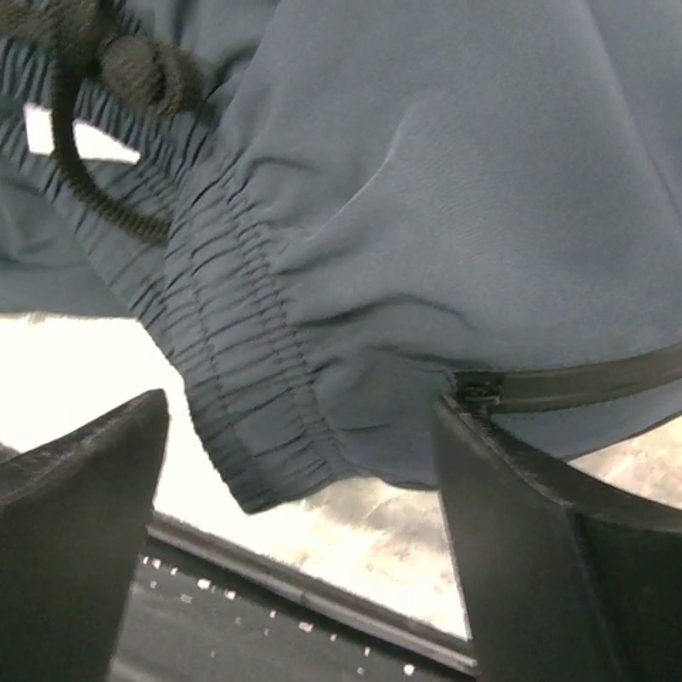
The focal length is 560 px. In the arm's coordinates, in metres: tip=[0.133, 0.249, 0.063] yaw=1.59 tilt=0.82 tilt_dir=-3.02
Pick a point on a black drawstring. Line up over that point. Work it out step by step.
Black drawstring: pixel (155, 77)
Where the gripper would land: (296, 407)
Error right in the picture: about -0.032 m
Error up in the picture: about 0.084 m
Picture right, in the arm's axes = (cos(yaw), sin(yaw)) = (cos(1.59), sin(1.59)) = (-0.019, 1.000)
Picture up, in the arm's axes = (-sin(yaw), cos(yaw)) = (-1.000, -0.019)
Move = error right * picture right + error up * picture up = -0.032 * (-0.019, 1.000) + 0.084 * (-1.000, -0.019) = (-0.083, -0.034) m
Goal = tip + move = (0.133, 0.249) + (-0.083, -0.034) = (0.050, 0.215) m
Distance to move = sqrt((-0.083)^2 + (-0.034)^2) = 0.090 m
Already lined up (within 0.02 m)? 0.090 >= 0.02, so no
